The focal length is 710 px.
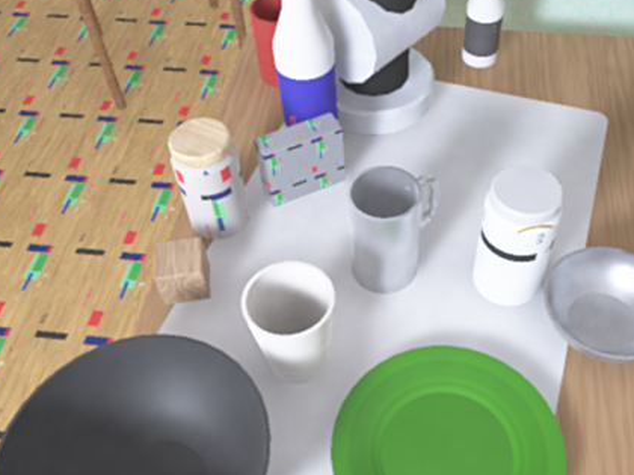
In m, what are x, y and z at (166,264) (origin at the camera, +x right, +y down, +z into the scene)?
(-0.137, 0.025, 0.664)

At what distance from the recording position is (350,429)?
22.86 inches

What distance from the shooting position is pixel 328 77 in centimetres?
71.8

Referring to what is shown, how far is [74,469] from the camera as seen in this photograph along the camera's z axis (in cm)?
57.4

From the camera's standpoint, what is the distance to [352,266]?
680 mm

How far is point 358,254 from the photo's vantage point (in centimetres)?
64.7

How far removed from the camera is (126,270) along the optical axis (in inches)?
67.13

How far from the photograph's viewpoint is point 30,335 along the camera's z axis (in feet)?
5.284

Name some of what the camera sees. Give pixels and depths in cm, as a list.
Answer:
- plate (449,459): 56.6 cm
- cup (292,311): 62.9 cm
- jar (209,177): 65.8 cm

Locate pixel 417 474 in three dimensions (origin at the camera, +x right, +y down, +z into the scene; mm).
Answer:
(80, 188, 561)

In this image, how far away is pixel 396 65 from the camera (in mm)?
781
